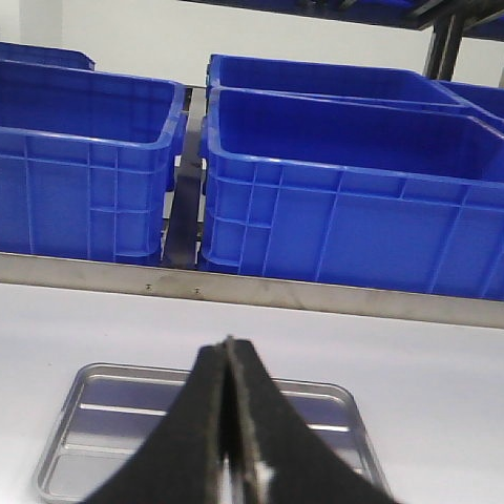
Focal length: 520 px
### Lateral shift needed to align the end effector with the silver-grey tray at pixel (113,406) (centimetres)?
8.7 centimetres left

